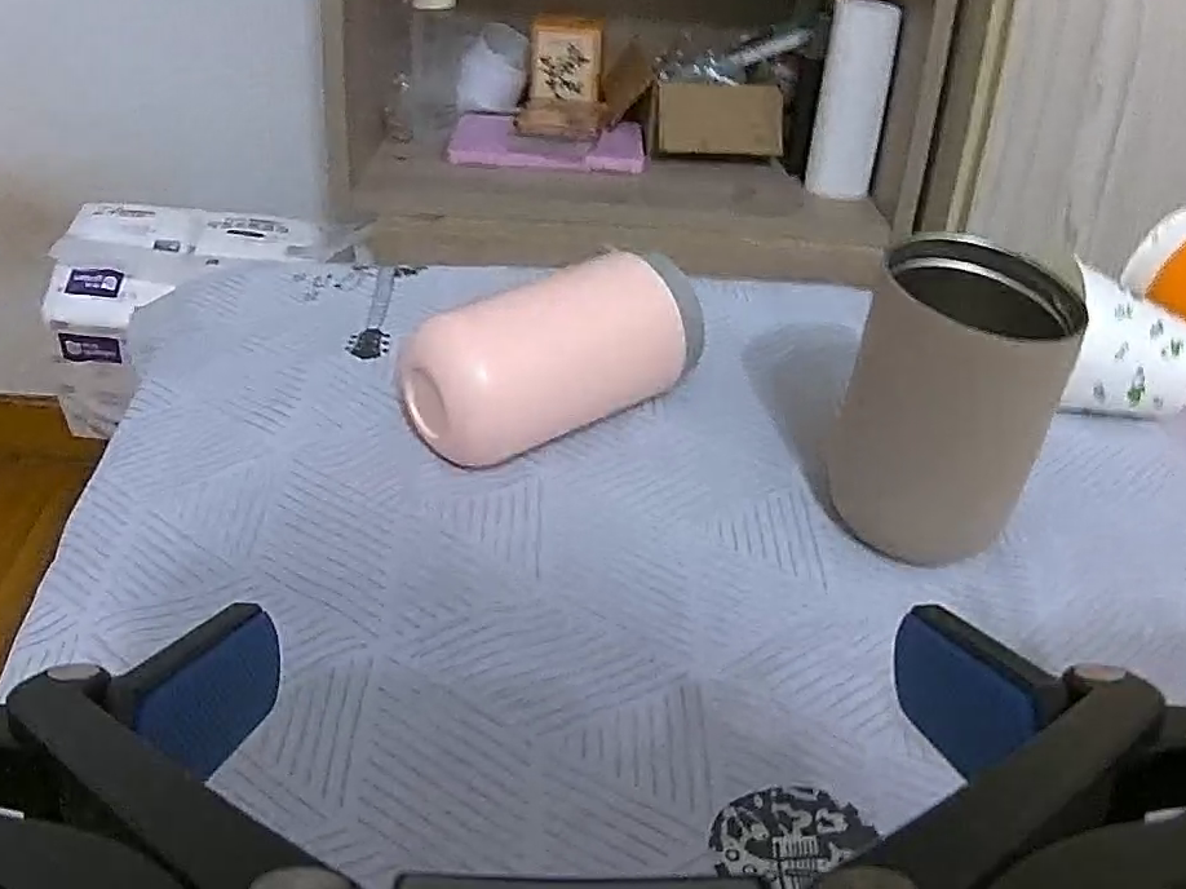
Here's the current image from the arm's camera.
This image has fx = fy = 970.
(1) After a horizontal flip of the picture, which one should I tell a viewer is the rightmost, the pink cup near 547,355 or the taupe metal-lined cup near 946,399?
Solution: The pink cup
(2) Tap the pink cup near 547,355 on its side farthest from the taupe metal-lined cup near 946,399. Does it scoot left or right as the camera sees it?
Solution: Right
